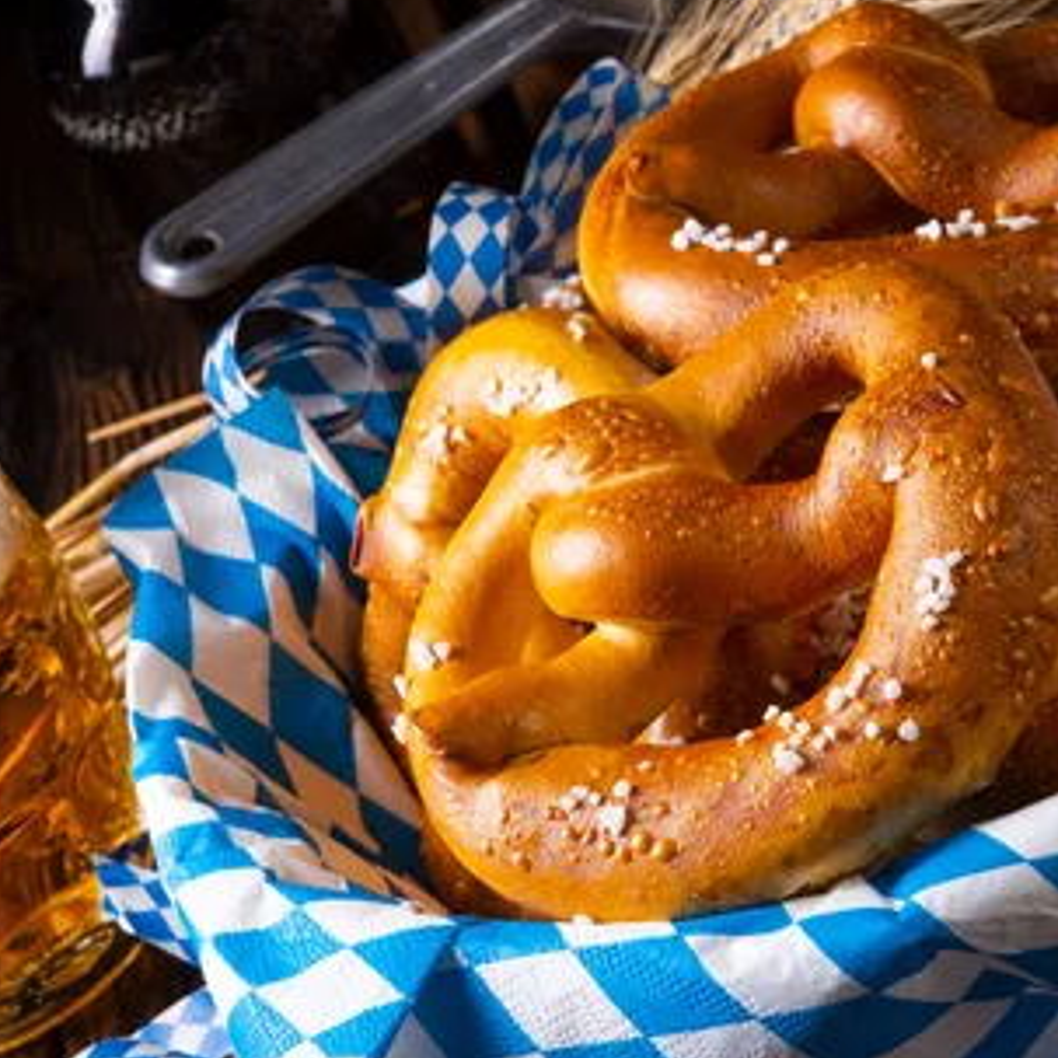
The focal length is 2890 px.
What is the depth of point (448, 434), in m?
0.546
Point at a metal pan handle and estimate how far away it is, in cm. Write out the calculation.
Location: (347, 148)
Edge pixels: (148, 281), (567, 5)
Size in the image = √((567 - 148)² + (281 - 5)²) = 502 px
Real size ≈ 12.0 cm
Distance from the camera = focal length × real size / size in the image = 2890 × 12.0 / 502 = 69.1 cm
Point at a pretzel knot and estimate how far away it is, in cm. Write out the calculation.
Location: (724, 560)
Edge pixels: (438, 839), (1045, 385)
Size in the image = √((1045 - 438)² + (839 - 385)²) = 758 px
Real size ≈ 12.7 cm
Distance from the camera = focal length × real size / size in the image = 2890 × 12.7 / 758 = 48.4 cm
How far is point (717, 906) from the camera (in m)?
0.473
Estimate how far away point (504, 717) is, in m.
0.490
